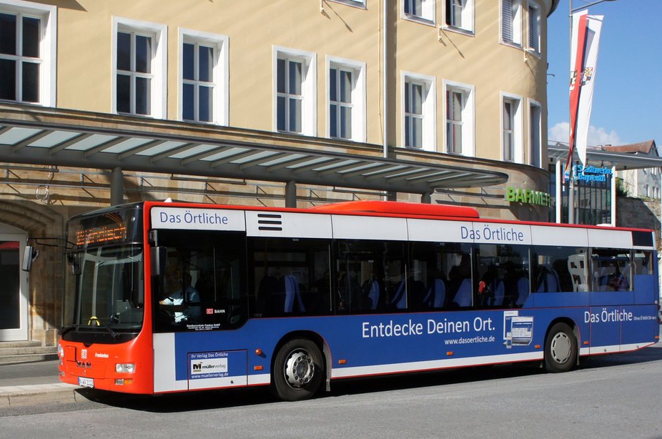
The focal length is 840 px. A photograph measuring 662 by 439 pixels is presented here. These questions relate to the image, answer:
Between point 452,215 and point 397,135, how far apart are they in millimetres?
10072

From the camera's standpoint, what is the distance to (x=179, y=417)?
10797 millimetres

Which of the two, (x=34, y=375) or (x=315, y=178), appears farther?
(x=315, y=178)

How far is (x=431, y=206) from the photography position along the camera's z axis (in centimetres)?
1475

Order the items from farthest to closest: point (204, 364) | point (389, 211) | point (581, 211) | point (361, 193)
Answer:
point (581, 211)
point (361, 193)
point (389, 211)
point (204, 364)

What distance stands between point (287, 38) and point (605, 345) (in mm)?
11091

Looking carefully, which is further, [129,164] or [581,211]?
[581,211]

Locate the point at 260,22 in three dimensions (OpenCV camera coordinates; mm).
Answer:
(-1783, -4988, 21431)

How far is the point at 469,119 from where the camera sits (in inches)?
1062

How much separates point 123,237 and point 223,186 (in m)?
9.45

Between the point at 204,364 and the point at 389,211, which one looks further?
the point at 389,211

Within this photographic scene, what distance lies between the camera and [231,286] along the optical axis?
1170 cm

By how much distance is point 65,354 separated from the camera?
11800mm

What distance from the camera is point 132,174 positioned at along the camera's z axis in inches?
751

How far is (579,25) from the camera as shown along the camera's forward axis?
2482cm

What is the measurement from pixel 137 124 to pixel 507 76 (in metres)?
14.0

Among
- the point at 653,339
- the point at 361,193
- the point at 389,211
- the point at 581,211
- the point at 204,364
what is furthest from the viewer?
the point at 581,211

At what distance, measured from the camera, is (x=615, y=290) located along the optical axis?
1732 cm

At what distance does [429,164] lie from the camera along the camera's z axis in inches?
708

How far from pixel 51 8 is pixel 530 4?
17.5 m

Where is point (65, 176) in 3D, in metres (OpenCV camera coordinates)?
(-5.72, -0.92, 18.18)

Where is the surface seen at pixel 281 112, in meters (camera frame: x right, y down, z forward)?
(-1.30, -2.80, 22.09)

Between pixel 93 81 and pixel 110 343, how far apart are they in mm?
9292
